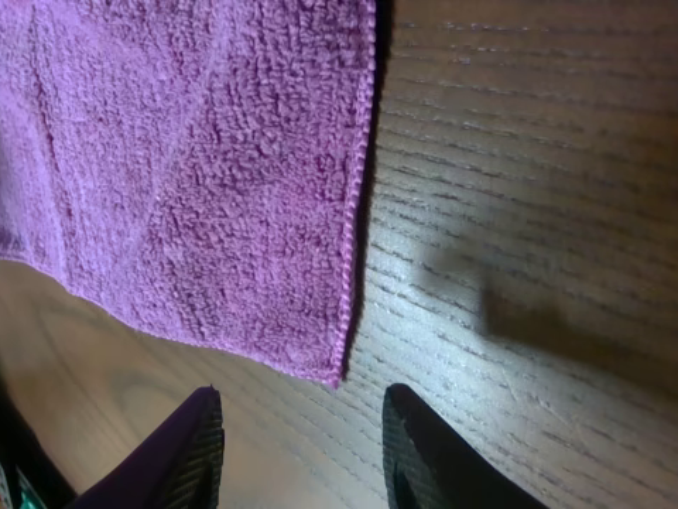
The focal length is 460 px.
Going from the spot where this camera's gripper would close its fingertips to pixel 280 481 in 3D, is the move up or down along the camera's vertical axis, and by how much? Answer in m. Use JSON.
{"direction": "down", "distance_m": 0.050}

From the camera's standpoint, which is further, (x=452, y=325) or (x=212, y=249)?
(x=212, y=249)

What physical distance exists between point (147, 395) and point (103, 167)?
11.1 centimetres

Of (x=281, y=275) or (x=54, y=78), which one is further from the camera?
(x=54, y=78)

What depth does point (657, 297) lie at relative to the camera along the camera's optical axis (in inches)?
3.34

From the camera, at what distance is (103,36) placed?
0.152 meters

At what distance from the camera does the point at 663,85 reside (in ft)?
0.250

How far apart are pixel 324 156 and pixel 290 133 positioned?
0.011 metres

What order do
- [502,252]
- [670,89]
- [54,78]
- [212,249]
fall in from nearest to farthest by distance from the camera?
[670,89] < [502,252] < [212,249] < [54,78]

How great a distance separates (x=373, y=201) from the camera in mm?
112

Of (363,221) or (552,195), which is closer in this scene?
(552,195)

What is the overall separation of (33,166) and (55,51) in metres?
0.069

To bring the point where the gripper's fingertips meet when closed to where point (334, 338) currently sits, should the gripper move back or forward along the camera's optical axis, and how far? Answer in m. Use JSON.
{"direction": "forward", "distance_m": 0.032}

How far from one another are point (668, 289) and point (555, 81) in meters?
0.041

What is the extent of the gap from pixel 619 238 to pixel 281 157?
7.6cm

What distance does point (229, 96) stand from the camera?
11.8 cm

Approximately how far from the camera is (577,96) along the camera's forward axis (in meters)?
0.083

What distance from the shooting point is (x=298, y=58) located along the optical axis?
0.105m

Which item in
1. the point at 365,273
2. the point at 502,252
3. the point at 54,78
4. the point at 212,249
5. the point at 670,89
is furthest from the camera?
the point at 54,78

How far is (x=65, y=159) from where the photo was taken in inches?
7.36

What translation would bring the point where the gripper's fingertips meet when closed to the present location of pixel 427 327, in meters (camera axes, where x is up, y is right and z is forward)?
(0.017, 0.030, 0.019)

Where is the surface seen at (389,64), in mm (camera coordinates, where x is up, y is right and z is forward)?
(41, 11, 100)

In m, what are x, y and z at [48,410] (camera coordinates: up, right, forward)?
(-0.117, -0.218, 0.324)

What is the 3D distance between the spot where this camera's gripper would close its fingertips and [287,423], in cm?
6.7

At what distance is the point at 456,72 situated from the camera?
0.304ft

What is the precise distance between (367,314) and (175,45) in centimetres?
9.6

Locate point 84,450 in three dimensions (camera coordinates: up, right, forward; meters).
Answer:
(-0.134, -0.175, 0.298)
